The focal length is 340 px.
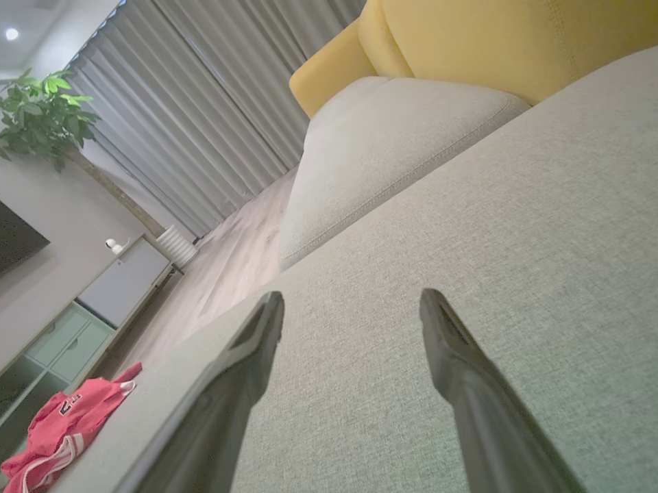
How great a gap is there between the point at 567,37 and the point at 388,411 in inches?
22.02

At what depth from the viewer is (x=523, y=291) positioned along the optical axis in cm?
19.4

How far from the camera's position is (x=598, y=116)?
286 millimetres

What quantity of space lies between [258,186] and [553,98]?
3747mm

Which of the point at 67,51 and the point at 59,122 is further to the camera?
the point at 67,51

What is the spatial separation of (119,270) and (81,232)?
0.68 m

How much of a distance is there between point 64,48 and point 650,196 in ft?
14.90

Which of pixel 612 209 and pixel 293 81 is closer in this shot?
pixel 612 209

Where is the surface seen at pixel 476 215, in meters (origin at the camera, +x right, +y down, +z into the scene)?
(0.124, -0.026, 0.280)

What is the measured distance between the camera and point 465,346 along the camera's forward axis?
0.08 m

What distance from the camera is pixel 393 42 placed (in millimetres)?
1506

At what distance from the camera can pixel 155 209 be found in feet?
12.68

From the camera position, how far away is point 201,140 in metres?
3.75

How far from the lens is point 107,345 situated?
2176mm

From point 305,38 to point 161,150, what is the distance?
189.4cm

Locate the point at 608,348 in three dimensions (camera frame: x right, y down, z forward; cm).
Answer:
(13.0, 4.7, 14.4)

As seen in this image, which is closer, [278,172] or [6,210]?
[6,210]

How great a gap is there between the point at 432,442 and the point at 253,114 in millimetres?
3848

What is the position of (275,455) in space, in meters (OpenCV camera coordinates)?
(-0.036, 0.142, 0.219)

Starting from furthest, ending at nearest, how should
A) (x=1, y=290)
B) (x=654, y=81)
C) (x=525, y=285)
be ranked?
(x=1, y=290) > (x=654, y=81) > (x=525, y=285)

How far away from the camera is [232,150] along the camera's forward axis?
3791 mm

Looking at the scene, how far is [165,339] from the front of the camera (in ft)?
6.57

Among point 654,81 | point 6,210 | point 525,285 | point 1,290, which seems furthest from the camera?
point 6,210
